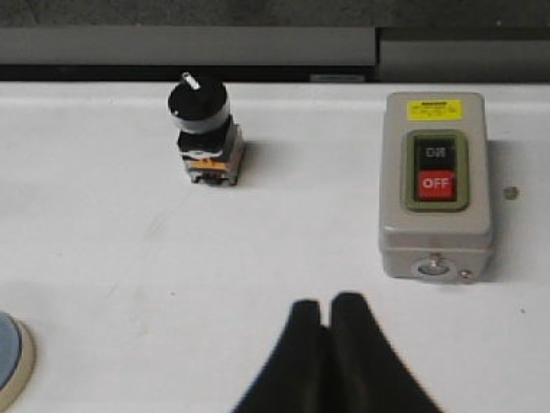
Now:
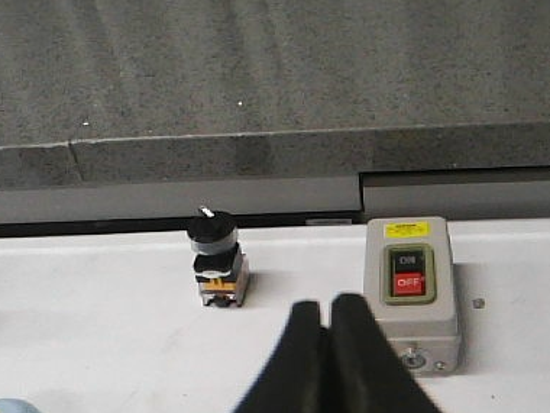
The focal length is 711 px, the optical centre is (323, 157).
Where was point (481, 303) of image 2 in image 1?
[514, 193]
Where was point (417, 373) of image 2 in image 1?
[438, 279]
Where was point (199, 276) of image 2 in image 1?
[184, 155]
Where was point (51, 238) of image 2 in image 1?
[8, 84]
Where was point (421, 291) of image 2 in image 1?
[451, 196]
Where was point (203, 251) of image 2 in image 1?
[188, 129]
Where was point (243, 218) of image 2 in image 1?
[235, 69]
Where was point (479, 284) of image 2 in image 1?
[514, 169]
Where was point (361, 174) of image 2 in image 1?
[379, 29]
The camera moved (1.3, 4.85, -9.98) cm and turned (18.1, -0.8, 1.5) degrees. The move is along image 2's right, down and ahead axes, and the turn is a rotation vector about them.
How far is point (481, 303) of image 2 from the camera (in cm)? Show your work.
Same point in image 1: (514, 193)
Lens distortion: small
Without the rotation = (514, 193) rotated by (-18.1, 0.8, -1.5) degrees = (542, 425)
Disparity in y = 425 - 303 = 122 px
Pixels from centre = 425 - 157 = 268 px
Depth = (focal length * move down - pixels from centre * move ahead) / disparity = (711 * 4.85 - 268 * (-9.98)) / 122 = (3448.35 - (-2674.64)) / 122 = 6122.99 / 122 = 50.2 cm
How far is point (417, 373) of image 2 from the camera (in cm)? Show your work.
Same point in image 1: (438, 279)
Lens distortion: small
Without the rotation = (438, 279) rotated by (-18.1, 0.8, -1.5) degrees = (469, 529)
Disparity in y = 529 - 373 = 156 px
Pixels from centre = 529 - 157 = 372 px
Depth = (focal length * move down - pixels from centre * move ahead) / disparity = (711 * 4.85 - 372 * (-9.98)) / 156 = (3448.35 - (-3712.56)) / 156 = 7160.91 / 156 = 45.9 cm
